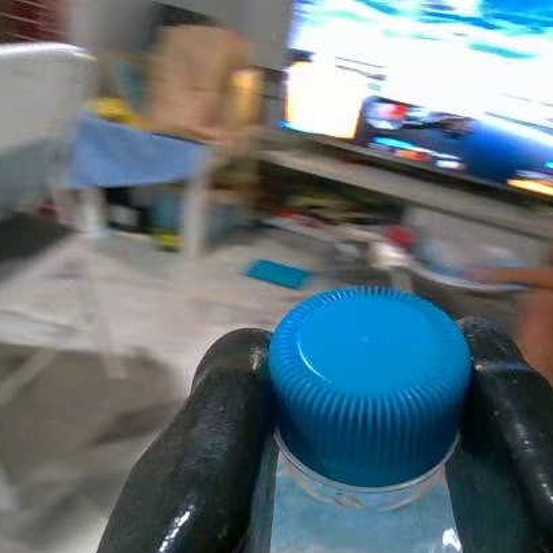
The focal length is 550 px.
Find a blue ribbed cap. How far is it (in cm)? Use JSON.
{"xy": [370, 382], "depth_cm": 7.3}
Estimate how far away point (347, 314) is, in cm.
8.4
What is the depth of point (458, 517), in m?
0.084
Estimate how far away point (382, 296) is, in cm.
8.8
